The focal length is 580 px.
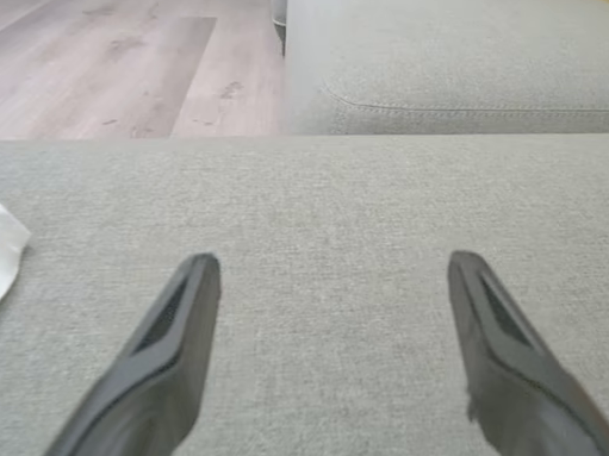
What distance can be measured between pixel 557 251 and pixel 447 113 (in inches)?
13.11

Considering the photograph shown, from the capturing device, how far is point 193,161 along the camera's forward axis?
35.8cm

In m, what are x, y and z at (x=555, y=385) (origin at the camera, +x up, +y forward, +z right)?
(-0.020, 0.073, 0.032)

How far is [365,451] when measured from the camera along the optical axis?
6.94 inches

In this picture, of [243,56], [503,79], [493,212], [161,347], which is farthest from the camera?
[243,56]

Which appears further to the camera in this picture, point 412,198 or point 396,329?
point 412,198

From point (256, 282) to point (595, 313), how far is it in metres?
0.136

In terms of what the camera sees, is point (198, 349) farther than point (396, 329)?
No

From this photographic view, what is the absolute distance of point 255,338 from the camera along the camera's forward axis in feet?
0.706

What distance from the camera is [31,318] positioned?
0.742 feet

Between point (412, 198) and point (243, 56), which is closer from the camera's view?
point (412, 198)

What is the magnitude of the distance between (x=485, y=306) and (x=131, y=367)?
53mm

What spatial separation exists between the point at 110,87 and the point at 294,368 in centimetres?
150.8

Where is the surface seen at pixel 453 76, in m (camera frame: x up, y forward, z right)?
(0.157, 0.594, 0.154)

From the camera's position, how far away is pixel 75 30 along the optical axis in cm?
206.2

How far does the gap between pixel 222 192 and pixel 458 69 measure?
1.262 ft

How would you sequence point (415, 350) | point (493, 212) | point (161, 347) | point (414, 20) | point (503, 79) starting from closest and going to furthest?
point (161, 347)
point (415, 350)
point (493, 212)
point (503, 79)
point (414, 20)

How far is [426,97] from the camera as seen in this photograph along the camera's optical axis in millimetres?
576

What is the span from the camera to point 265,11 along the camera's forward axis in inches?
93.34

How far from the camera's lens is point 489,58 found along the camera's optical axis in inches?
24.67

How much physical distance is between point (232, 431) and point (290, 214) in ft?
0.421

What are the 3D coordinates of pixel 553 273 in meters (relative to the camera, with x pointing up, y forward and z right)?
(-0.020, 0.246, 0.107)

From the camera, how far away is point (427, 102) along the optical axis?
573 millimetres
